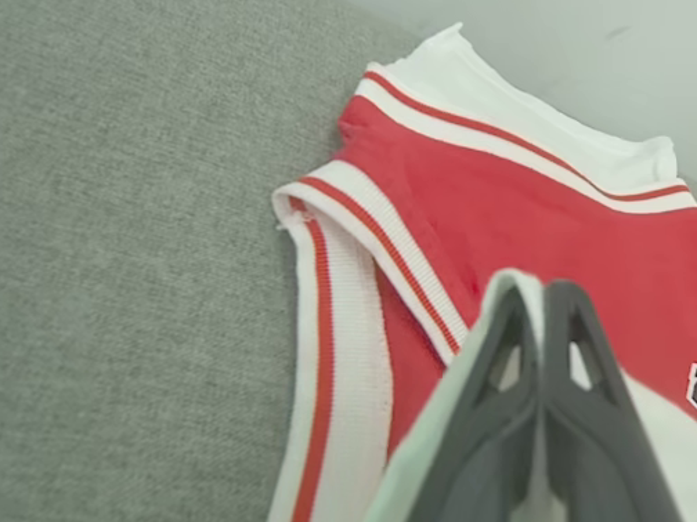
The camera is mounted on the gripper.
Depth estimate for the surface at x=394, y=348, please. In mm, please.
178 millimeters
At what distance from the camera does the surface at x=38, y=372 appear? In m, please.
0.14 meters
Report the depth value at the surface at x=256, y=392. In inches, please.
6 inches
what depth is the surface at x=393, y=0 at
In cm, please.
45 centimeters
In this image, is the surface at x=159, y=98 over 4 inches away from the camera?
Yes
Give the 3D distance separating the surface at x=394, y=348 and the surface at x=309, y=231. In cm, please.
4 centimeters
